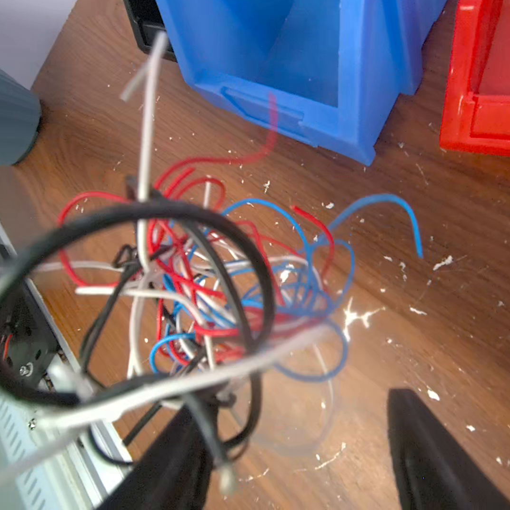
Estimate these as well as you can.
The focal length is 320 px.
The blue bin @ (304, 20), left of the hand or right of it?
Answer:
right
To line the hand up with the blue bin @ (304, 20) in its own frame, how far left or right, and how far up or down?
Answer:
0.012 m right / 0.114 m up
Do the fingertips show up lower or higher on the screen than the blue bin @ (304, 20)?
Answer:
lower
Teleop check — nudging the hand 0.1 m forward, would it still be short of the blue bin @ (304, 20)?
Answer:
yes
